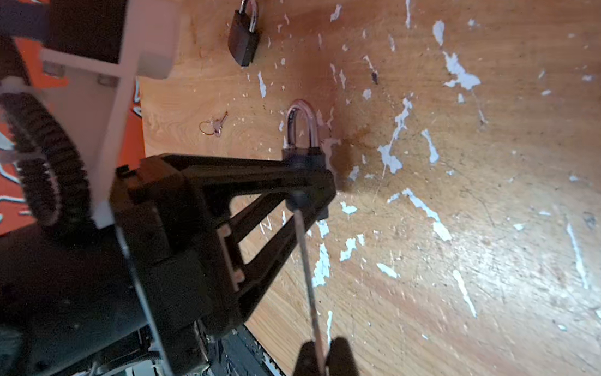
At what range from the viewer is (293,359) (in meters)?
0.32

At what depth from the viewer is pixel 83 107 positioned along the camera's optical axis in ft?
0.48

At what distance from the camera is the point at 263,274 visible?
183 mm

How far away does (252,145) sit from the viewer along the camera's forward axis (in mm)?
320

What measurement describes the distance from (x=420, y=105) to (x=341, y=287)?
4.97 inches

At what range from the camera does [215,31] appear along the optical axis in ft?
1.15

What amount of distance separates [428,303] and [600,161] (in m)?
0.10

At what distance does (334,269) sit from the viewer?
0.25m

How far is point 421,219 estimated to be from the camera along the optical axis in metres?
0.18

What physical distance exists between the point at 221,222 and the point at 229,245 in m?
0.02

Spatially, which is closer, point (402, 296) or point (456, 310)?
point (456, 310)

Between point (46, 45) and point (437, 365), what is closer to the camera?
point (46, 45)

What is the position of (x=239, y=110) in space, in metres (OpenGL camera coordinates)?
(-0.054, 0.067, -0.333)

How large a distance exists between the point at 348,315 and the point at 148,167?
146 mm

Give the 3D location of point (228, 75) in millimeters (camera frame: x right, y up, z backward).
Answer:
(-66, 100, -341)

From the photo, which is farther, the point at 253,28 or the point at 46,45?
the point at 253,28

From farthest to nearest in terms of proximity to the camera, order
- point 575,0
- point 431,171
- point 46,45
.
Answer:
point 431,171
point 46,45
point 575,0

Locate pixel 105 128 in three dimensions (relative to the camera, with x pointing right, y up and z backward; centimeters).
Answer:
(-7.6, 2.3, -14.9)

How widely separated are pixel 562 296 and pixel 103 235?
17.5 cm

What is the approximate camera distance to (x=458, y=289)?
165mm

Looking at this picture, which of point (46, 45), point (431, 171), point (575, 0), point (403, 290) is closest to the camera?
point (575, 0)

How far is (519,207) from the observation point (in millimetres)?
135

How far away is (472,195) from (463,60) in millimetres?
53
